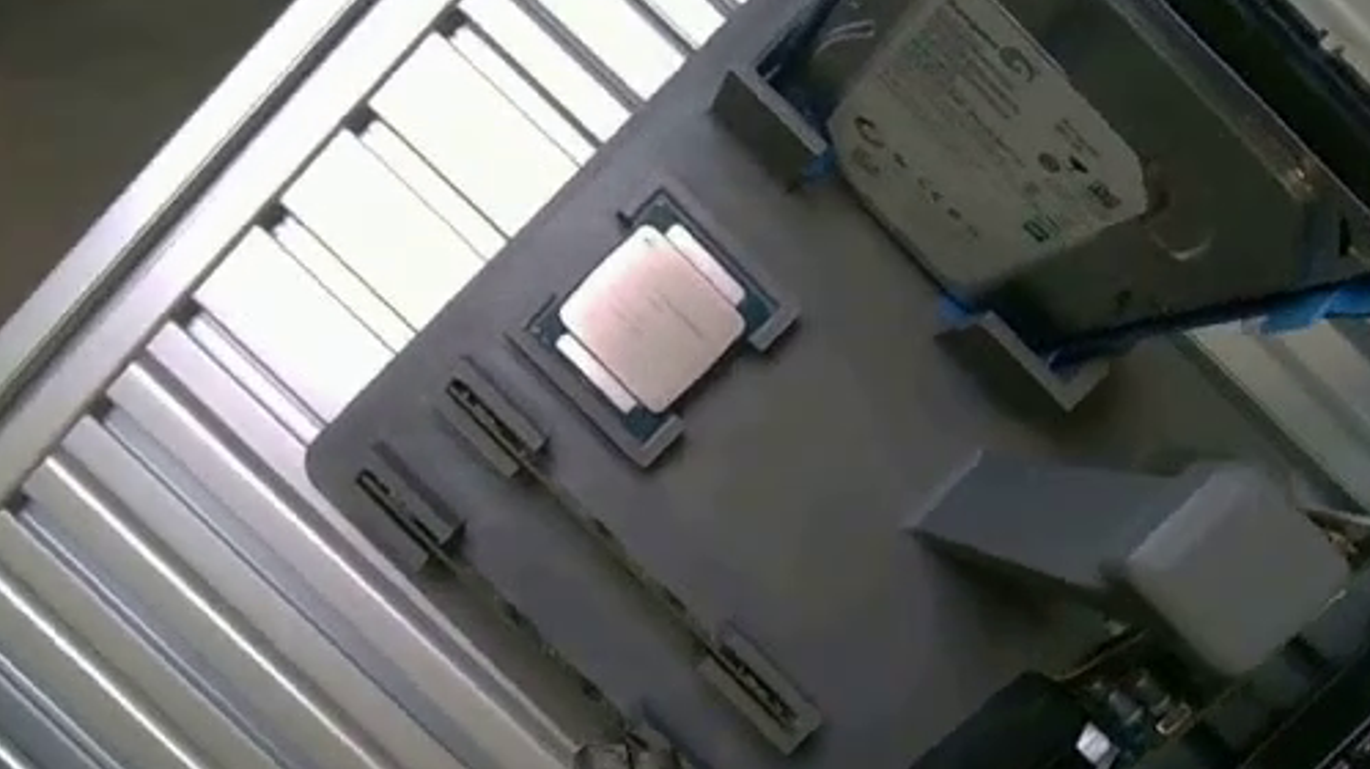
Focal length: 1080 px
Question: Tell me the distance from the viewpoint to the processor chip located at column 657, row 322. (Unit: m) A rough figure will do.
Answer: The depth is 0.30 metres.

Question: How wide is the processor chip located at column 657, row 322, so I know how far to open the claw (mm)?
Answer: 42 millimetres or so.

